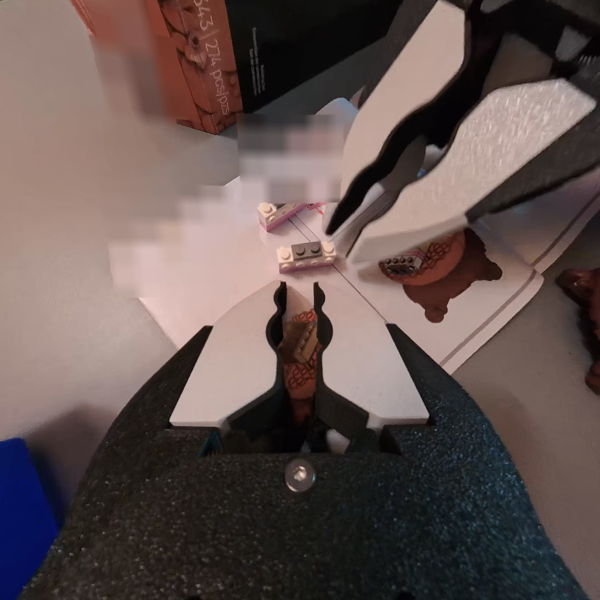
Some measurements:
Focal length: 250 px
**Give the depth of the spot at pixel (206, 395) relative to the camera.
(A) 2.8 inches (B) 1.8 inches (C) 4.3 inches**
(A) 2.8 inches

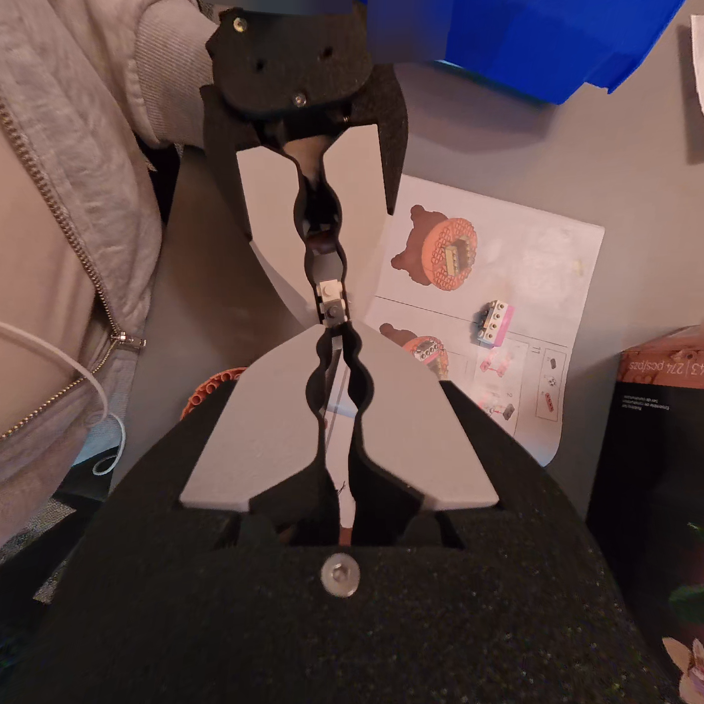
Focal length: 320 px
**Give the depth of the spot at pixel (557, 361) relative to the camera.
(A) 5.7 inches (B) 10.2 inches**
(B) 10.2 inches

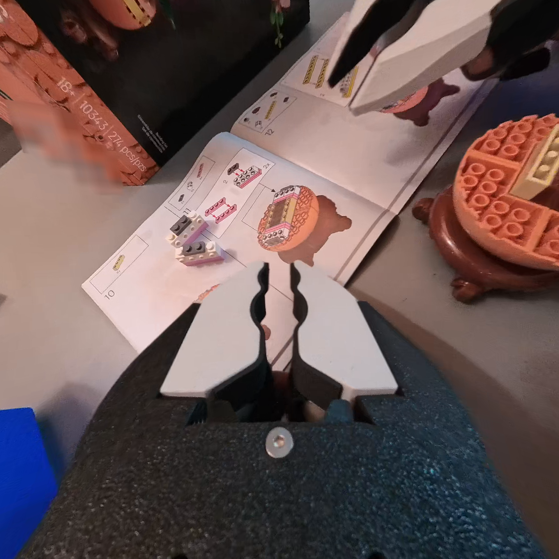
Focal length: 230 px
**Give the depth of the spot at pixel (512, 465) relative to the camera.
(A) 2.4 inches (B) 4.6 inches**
(B) 4.6 inches

